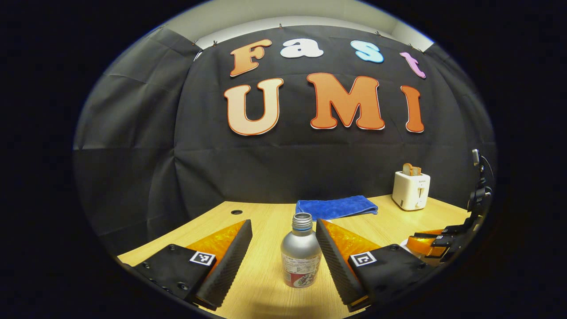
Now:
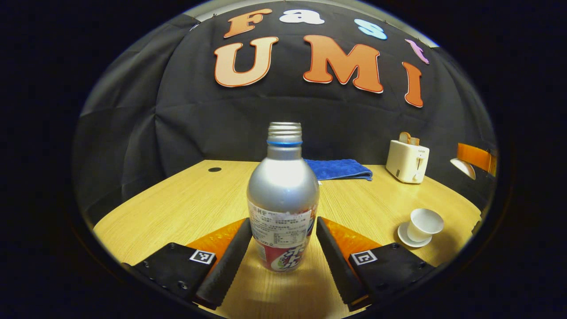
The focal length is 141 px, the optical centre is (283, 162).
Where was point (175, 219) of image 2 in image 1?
hidden
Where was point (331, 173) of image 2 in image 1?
[340, 212]
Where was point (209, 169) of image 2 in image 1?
[231, 211]
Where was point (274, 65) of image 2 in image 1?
[283, 113]
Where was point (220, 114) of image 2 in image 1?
[238, 161]
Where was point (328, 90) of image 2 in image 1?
[334, 135]
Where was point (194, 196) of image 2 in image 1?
hidden
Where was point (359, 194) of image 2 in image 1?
[364, 228]
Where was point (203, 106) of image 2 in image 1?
[221, 153]
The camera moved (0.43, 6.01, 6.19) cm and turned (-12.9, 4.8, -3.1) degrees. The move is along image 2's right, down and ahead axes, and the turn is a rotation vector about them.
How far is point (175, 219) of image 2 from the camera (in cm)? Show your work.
Match in image 1: hidden, so can't triangulate
Depth by eye: about 18.1 cm
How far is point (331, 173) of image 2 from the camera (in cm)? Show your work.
Match in image 1: (340, 212)
Lens distortion: too large to triangulate
Depth by eye: about 39.0 cm
